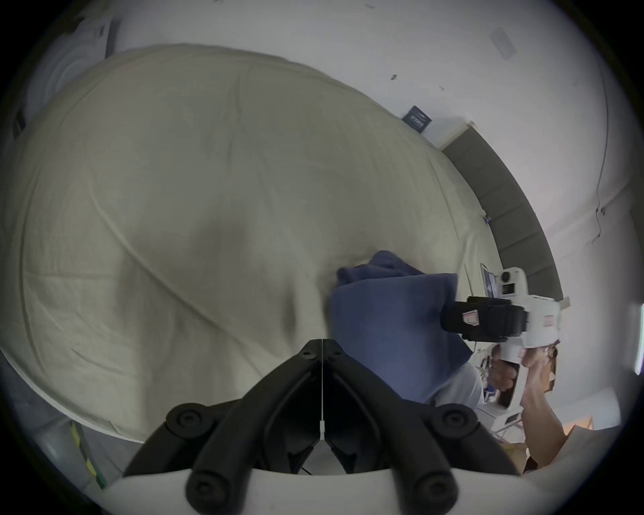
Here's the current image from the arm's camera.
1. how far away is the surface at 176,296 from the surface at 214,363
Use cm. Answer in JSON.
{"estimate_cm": 6.1}
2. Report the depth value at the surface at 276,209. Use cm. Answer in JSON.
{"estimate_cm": 19.9}
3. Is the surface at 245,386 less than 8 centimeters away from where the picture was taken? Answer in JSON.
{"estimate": false}
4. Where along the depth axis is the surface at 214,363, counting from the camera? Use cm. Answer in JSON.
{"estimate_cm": 11.7}
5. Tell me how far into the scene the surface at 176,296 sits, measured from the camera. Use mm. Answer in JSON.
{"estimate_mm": 122}
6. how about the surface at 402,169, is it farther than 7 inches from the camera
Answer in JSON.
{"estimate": true}
